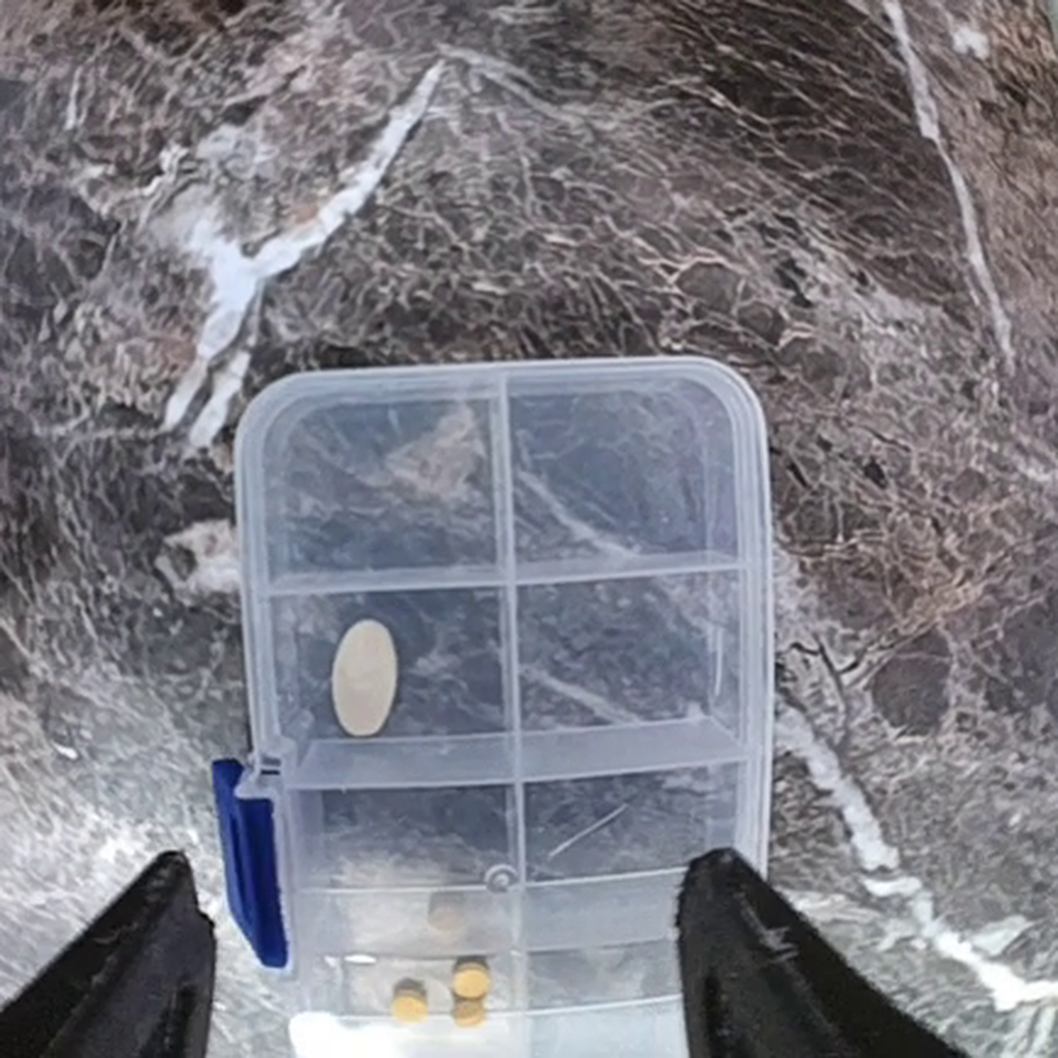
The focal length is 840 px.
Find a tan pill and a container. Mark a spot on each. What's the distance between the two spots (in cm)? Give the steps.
Tan pill: at (365, 653), depth ≈ 11.6 cm
Container: at (550, 526), depth ≈ 11.9 cm
Gap across the image ≈ 3.2 cm
Depth gap = 11.9 − 11.6 = 0.3 cm
Distance = √(gap across the image² + depth gap²) = √(3.2² + 0.3²) = 3.2 cm
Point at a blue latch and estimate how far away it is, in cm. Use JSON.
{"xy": [248, 824], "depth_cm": 9.6}
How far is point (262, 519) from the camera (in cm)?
11.8
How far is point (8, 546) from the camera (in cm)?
12.0
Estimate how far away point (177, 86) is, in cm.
12.1
